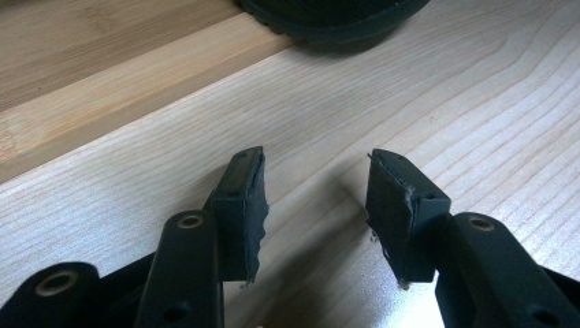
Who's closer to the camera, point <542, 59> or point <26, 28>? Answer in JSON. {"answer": "point <26, 28>"}
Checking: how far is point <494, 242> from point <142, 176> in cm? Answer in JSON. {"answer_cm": 10.9}
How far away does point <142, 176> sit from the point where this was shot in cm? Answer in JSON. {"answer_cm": 11.0}
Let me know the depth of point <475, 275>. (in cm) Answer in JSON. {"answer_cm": 5.6}
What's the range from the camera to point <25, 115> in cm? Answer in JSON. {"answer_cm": 10.5}
